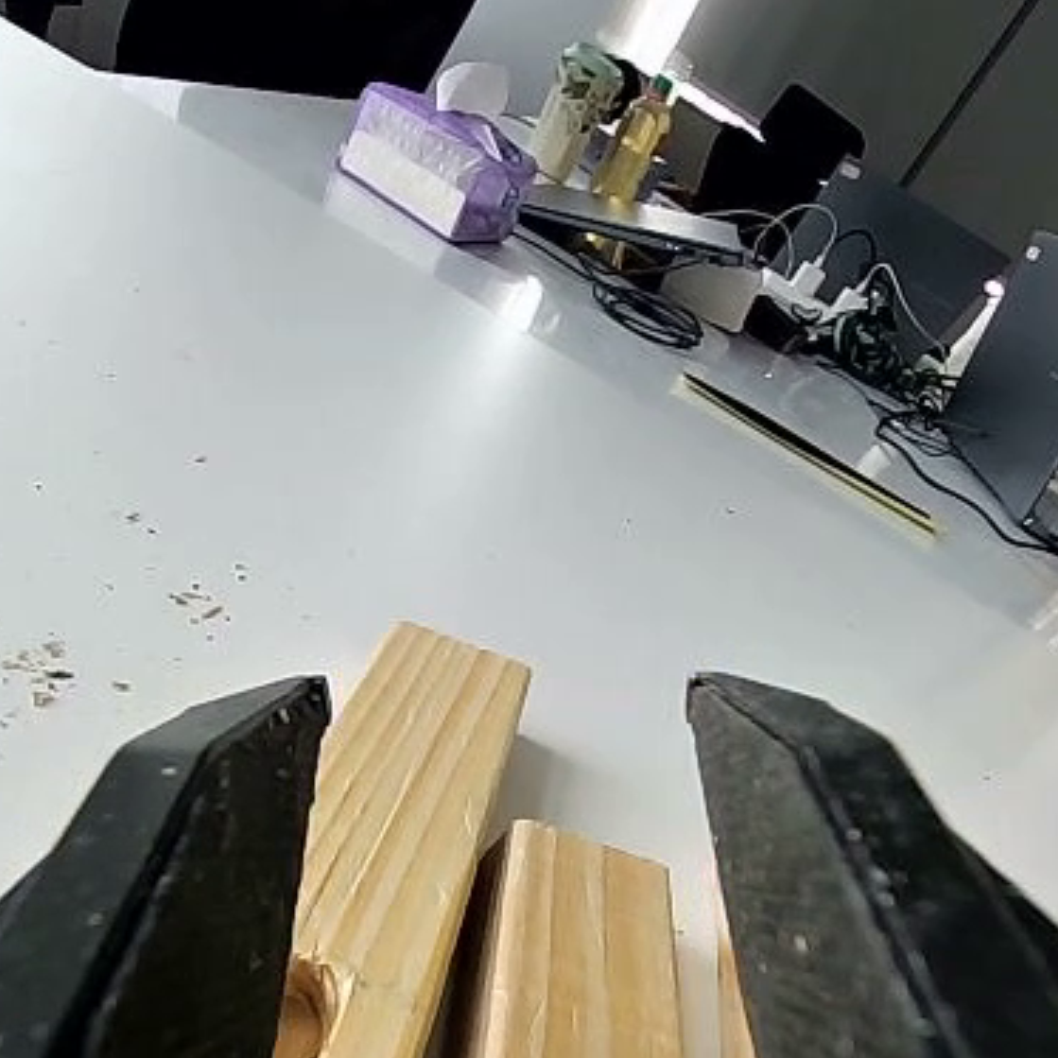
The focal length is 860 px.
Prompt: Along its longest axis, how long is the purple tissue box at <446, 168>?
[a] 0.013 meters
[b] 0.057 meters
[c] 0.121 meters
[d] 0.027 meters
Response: c

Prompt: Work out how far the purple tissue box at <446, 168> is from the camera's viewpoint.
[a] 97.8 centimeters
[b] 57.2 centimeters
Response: b

